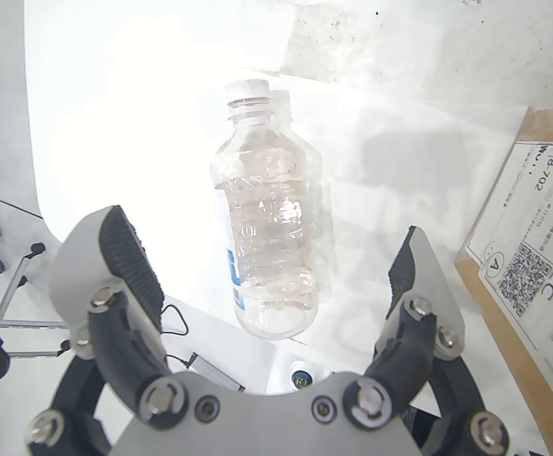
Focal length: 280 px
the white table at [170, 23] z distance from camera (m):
0.206
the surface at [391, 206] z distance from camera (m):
0.205
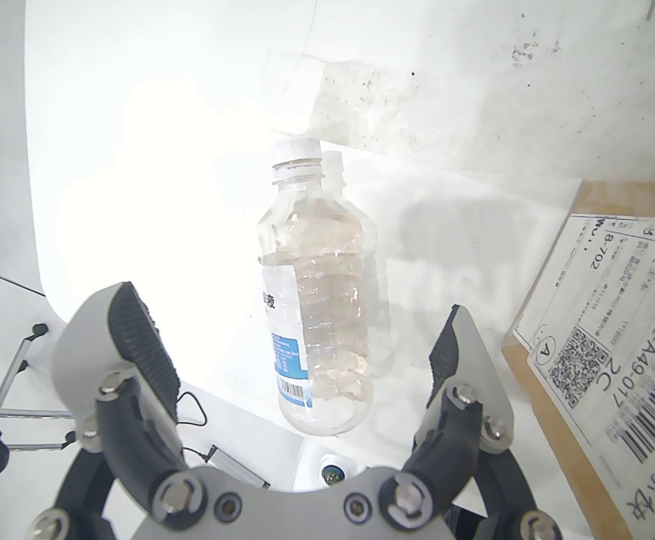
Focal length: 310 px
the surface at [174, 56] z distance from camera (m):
0.214
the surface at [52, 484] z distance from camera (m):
1.527
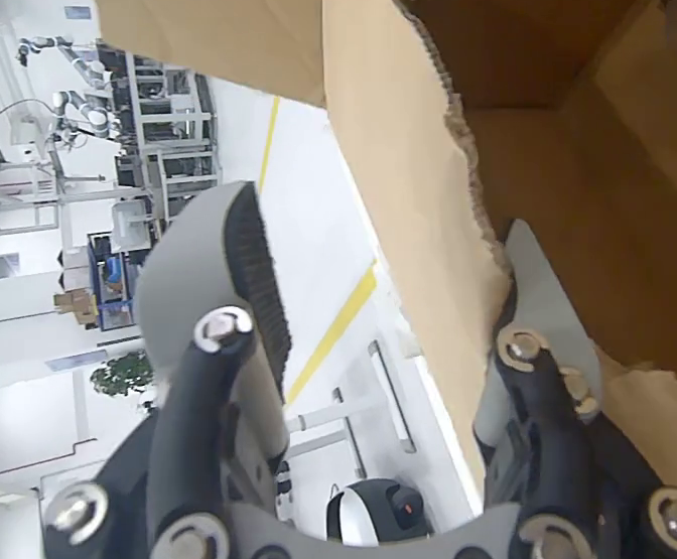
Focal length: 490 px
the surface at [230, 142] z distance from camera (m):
4.162
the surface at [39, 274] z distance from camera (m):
6.473
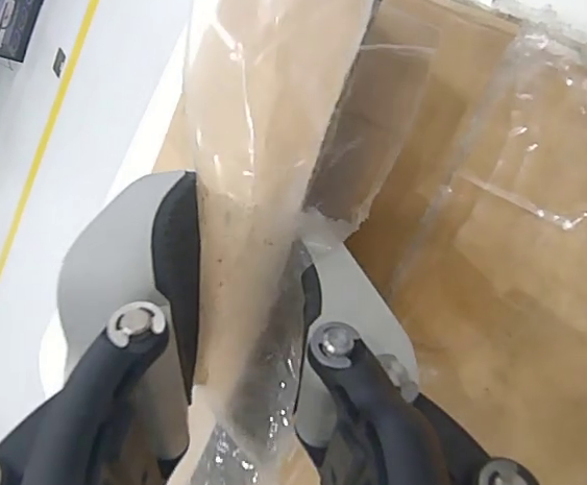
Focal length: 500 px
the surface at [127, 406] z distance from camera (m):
0.082
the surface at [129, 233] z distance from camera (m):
0.111
